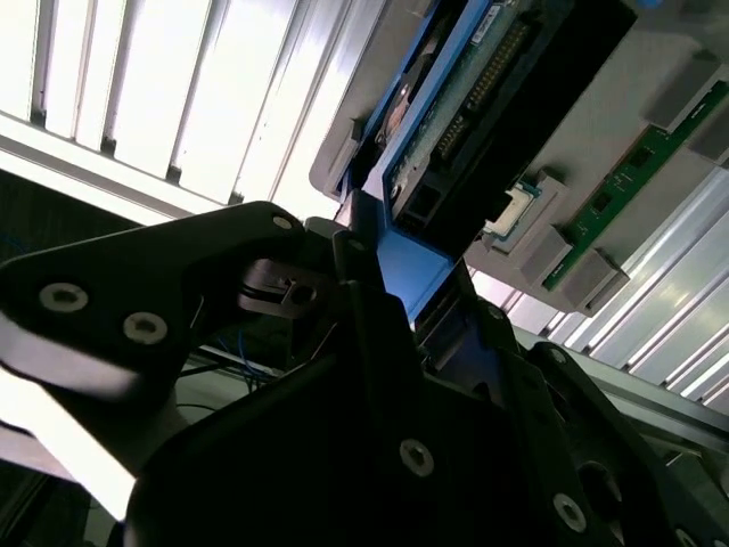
How far from the camera would you say pixel column 608, row 261 is?
11.0 in.
farther from camera: pixel column 694, row 287 or the disk at column 467, row 92?
Pixel column 694, row 287.
Check which of pixel column 259, row 267 and pixel column 594, row 185 is farther from the camera.
Pixel column 594, row 185.
How far does the camera sit from pixel column 541, row 426?
3.2 in.
Estimate how far from the lens pixel column 509, row 254 is.
11.1 in.
How far is pixel column 524, row 381 from where the picture was taken?
3.6 in.
Between pixel column 594, row 185 and the disk at column 467, row 92, what's the distance?
7.5 in.
